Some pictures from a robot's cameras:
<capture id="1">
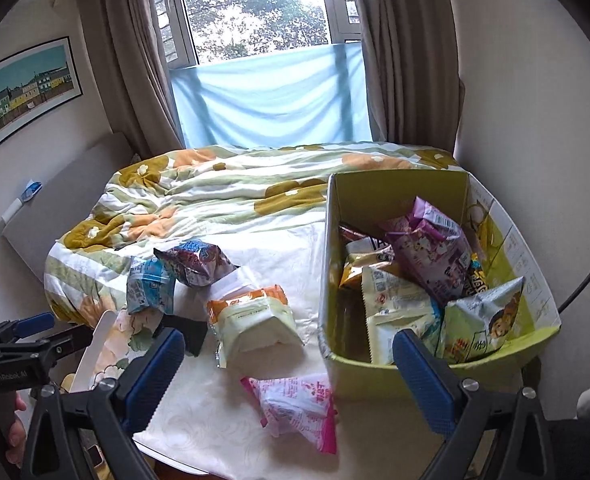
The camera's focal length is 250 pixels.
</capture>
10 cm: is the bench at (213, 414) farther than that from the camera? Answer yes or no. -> yes
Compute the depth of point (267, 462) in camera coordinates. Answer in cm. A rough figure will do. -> 19 cm
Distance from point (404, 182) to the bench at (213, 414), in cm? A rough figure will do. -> 45 cm
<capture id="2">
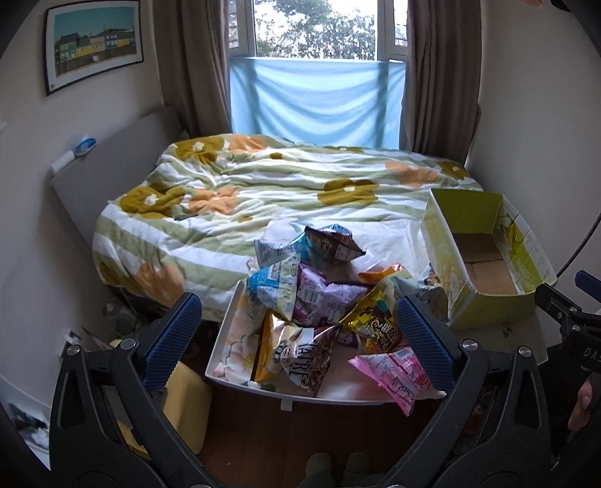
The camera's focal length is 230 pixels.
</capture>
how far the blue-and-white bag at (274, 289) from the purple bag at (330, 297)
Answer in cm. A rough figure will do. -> 9 cm
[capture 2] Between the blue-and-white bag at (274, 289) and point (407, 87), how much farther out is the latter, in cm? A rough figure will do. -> 81 cm
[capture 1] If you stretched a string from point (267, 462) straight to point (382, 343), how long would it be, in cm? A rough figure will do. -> 19 cm
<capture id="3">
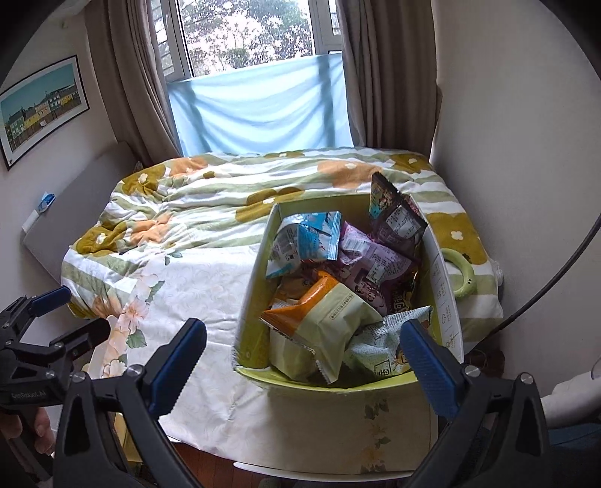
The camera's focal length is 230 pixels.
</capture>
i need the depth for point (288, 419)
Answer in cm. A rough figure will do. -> 27 cm
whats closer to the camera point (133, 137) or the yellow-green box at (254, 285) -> the yellow-green box at (254, 285)
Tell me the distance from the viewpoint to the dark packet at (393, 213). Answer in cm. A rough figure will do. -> 32 cm
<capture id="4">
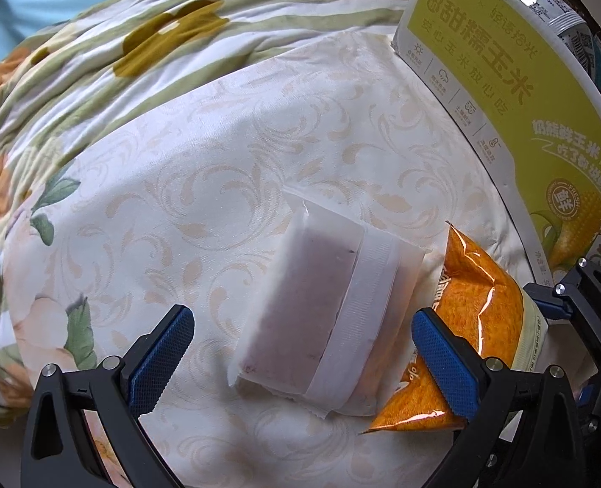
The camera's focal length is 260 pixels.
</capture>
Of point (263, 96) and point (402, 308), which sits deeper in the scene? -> point (263, 96)
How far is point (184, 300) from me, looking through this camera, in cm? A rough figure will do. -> 13 cm
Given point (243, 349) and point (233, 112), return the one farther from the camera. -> point (233, 112)
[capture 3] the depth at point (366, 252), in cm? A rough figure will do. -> 29 cm
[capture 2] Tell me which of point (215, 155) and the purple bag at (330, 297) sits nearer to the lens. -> the purple bag at (330, 297)
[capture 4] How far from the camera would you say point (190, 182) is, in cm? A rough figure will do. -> 14 cm
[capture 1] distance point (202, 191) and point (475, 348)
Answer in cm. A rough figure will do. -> 107 cm
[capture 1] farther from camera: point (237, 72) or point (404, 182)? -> point (237, 72)
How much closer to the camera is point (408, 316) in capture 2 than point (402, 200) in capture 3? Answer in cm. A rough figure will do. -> 20 cm
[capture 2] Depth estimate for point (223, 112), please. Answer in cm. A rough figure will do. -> 135 cm
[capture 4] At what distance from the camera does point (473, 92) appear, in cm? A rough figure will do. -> 14 cm
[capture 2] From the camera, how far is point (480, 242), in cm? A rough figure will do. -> 50 cm
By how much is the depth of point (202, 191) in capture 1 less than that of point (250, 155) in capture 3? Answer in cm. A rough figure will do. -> 28 cm
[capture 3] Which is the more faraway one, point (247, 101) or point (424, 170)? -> point (247, 101)
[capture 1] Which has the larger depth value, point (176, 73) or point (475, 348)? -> point (176, 73)
